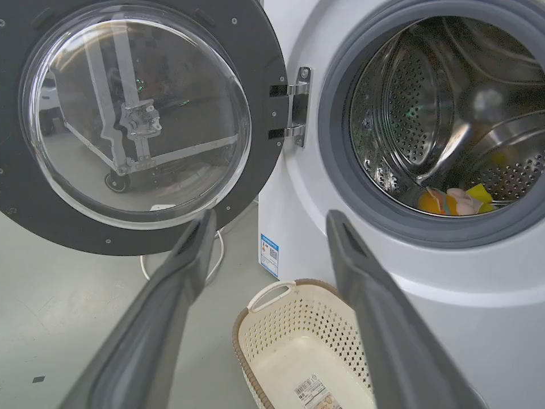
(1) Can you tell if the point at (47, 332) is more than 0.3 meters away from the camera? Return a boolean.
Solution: True
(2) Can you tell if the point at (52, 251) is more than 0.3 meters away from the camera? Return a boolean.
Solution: True
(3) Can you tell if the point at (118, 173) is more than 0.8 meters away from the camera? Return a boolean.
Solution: False
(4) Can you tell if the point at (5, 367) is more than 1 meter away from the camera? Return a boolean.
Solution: False
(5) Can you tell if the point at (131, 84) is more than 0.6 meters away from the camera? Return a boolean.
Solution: False
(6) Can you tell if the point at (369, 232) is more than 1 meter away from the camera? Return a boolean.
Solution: False
